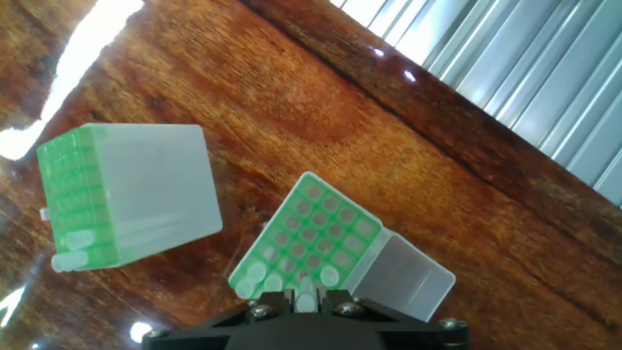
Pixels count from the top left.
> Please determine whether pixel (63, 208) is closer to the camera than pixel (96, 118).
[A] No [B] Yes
B
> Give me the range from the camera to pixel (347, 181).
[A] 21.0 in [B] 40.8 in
A
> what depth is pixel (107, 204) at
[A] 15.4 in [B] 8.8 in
A
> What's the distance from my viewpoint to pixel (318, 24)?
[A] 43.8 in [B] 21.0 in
B
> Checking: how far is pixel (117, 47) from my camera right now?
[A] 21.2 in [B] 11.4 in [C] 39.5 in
A
